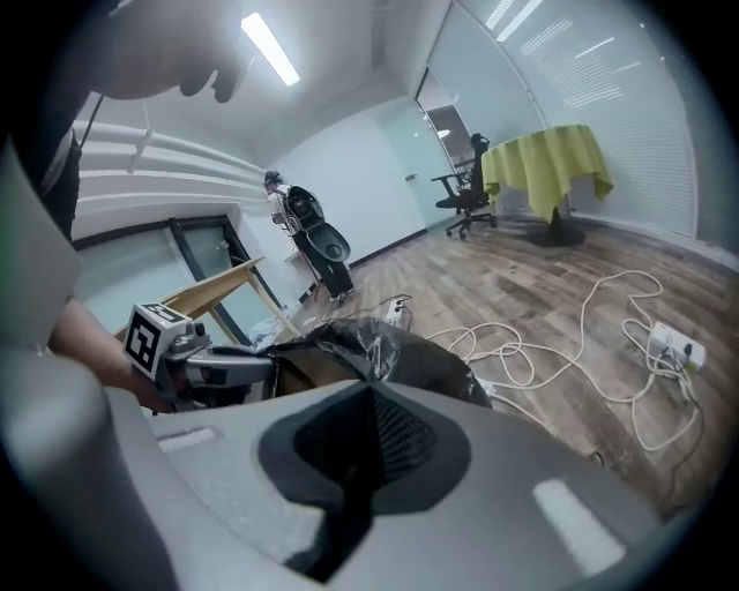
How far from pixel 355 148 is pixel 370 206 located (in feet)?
3.61

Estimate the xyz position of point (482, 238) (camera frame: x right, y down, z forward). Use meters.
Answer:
(1.175, -0.605, 1.610)

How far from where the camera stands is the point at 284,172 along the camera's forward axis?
8.714 ft

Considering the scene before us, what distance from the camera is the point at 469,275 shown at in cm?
112.3

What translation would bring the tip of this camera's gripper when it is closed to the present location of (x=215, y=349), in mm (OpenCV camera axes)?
(-203, 20, 75)

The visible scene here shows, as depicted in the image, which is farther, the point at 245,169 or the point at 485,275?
the point at 245,169

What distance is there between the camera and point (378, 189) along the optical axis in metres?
2.80

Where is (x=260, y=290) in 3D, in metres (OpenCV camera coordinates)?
(-0.764, -0.035, 1.077)

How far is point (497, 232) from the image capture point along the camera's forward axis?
1553 mm

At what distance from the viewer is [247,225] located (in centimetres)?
215.1

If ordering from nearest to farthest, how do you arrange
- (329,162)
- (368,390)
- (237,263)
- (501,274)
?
(368,390) → (501,274) → (237,263) → (329,162)

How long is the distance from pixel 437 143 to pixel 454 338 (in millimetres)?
3480

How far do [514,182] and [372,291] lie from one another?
144.2 cm

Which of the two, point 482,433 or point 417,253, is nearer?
point 482,433

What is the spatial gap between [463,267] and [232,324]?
2424 mm

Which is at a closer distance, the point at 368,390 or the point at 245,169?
the point at 368,390

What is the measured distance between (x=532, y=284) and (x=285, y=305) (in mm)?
2758

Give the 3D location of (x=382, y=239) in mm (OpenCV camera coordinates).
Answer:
(216, -1052, 3170)

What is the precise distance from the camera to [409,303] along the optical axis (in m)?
1.19

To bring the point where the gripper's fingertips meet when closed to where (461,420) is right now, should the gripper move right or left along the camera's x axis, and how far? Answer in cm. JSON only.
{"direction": "right", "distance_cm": 4.5}

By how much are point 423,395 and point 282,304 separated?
9.106 feet

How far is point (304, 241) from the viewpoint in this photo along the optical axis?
1.70 m

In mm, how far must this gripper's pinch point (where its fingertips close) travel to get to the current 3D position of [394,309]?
1046

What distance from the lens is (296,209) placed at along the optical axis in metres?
1.50

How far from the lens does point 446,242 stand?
6.693 ft

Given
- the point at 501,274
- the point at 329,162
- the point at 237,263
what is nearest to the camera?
the point at 501,274

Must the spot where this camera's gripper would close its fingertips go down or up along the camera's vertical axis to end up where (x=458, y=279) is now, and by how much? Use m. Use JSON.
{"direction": "up", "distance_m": 0.162}
